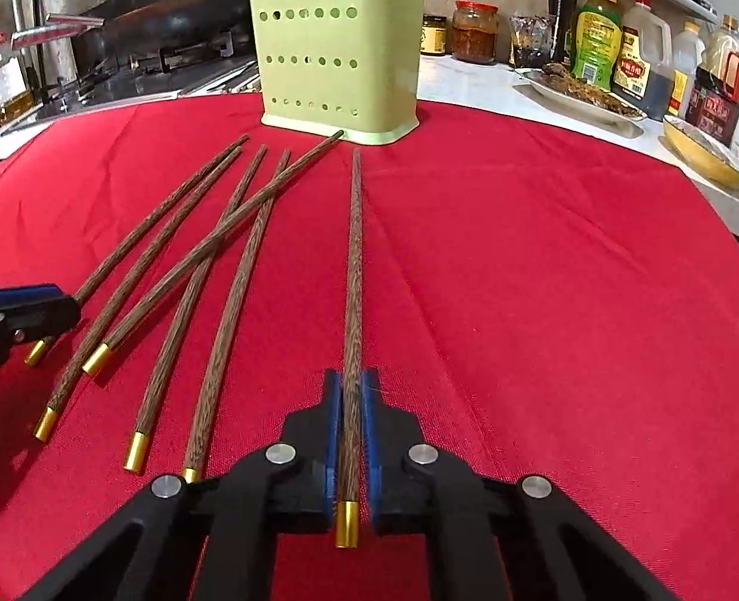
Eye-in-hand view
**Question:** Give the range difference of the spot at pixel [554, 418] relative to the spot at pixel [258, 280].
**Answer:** -4.6 cm.

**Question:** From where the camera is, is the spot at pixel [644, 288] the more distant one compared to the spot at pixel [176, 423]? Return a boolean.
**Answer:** True

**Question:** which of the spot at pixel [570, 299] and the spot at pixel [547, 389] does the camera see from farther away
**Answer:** The spot at pixel [570, 299].

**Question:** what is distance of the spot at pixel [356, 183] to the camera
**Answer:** 22.9 cm.

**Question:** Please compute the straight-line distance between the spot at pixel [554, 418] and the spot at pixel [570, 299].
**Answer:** 6.9 cm.

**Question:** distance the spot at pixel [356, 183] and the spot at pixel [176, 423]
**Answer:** 17.5 cm.

